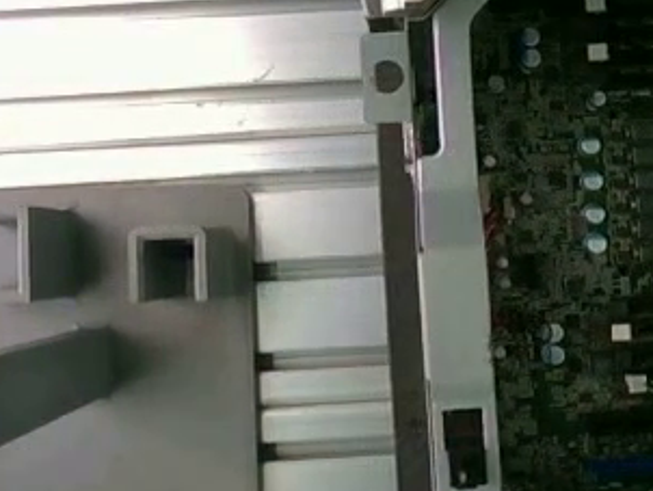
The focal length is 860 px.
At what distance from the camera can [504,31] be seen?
0.356 m

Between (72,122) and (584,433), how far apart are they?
0.860 feet

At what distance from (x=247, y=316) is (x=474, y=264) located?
191 millimetres

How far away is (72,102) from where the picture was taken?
398mm

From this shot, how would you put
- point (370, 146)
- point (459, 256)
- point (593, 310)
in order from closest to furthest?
point (459, 256), point (593, 310), point (370, 146)

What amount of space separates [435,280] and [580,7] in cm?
18.9

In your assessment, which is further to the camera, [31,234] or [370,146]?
[370,146]

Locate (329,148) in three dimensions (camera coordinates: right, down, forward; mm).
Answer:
(2, -43, 385)

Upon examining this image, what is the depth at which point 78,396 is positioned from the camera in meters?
0.360

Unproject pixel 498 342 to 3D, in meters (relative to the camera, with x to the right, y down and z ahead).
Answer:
(0.072, 0.041, 0.356)

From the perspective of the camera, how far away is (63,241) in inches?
15.08

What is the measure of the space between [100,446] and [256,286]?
3.79 inches

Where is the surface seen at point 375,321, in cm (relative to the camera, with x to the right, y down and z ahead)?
(2.2, 3.3, 38.3)

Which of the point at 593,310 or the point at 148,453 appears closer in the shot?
the point at 593,310

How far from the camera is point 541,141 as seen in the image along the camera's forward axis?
35.4 cm

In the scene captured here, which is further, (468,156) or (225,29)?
(225,29)

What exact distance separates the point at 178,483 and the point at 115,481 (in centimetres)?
2.7

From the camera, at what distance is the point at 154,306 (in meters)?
0.389

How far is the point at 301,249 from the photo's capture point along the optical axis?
0.386m

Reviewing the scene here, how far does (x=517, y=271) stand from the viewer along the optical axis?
1.161 feet

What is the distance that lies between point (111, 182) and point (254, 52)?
86mm

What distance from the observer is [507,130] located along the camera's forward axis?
1.168ft

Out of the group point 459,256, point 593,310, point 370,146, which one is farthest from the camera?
point 370,146
